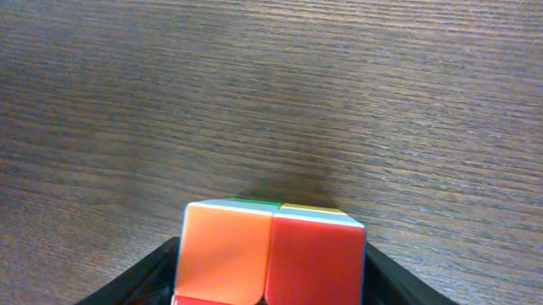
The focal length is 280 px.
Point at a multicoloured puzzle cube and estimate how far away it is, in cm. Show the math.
Location: (274, 251)
Edge pixels: (179, 251), (363, 251)
Span in pixels = 363 − 179 = 184 px
True span ≈ 4.8 cm
Distance = focal length × true span ÷ span in pixels = 280 × 4.8 ÷ 184 = 7.3 cm
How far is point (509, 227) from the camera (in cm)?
11.3
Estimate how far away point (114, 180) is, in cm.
13.3
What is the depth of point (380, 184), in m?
0.120
